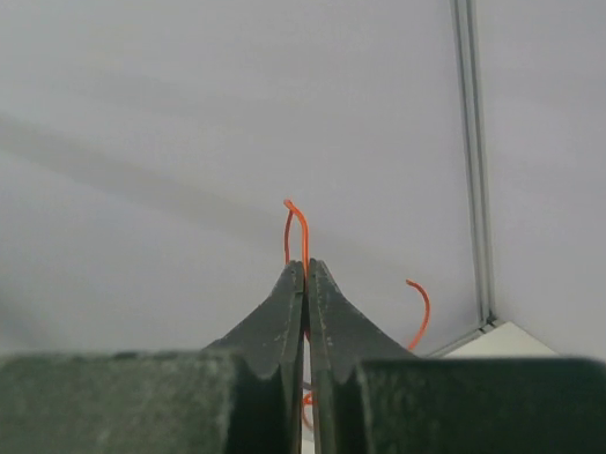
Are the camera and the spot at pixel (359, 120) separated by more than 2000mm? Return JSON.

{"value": false}

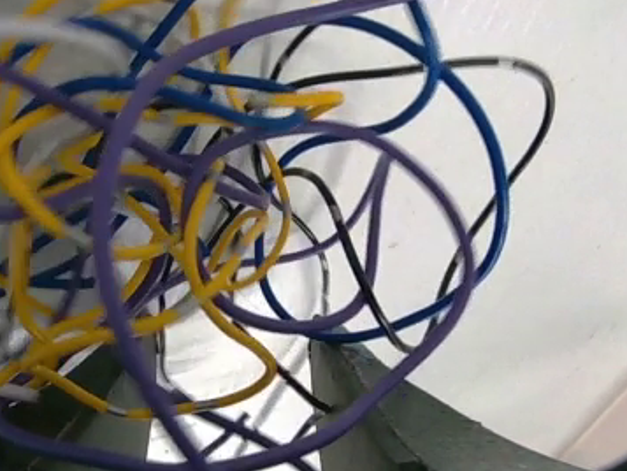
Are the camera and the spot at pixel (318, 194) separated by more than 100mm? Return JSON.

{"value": true}

